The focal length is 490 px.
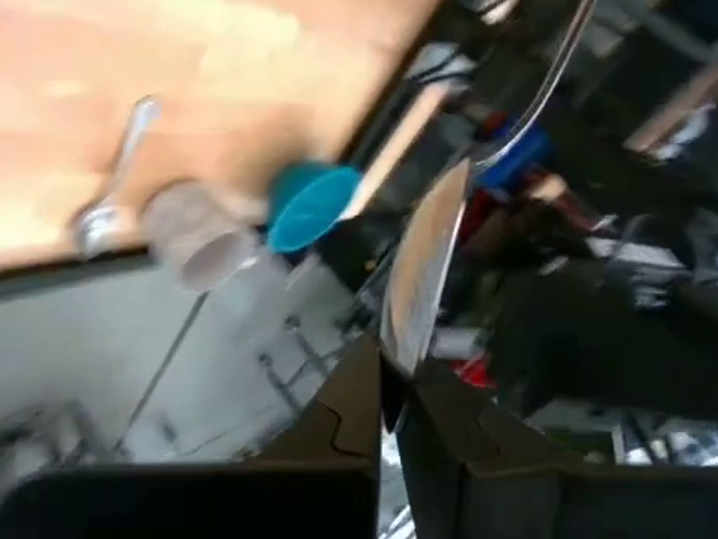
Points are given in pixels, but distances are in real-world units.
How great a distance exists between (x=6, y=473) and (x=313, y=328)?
9.229ft

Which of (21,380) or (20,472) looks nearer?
(21,380)

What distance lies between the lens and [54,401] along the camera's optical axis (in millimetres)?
2523

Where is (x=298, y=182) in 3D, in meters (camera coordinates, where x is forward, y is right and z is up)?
(0.624, -0.078, 0.111)

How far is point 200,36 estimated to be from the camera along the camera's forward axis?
416 mm

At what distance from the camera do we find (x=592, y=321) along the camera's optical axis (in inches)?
7.55

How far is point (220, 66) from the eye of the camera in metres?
0.456

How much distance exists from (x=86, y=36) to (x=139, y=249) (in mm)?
277

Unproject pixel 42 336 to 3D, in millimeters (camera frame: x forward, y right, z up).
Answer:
(2028, -1379, -292)

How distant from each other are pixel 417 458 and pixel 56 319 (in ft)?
7.671

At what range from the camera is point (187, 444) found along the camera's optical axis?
4718 mm

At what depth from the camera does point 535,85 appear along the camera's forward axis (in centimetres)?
57.3

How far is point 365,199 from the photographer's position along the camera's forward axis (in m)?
0.945

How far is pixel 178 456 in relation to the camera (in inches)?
182.95

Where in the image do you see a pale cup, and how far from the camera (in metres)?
[196,232], 0.498 metres

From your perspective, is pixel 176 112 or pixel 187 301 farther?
pixel 187 301

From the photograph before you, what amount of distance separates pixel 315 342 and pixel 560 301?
4.811m
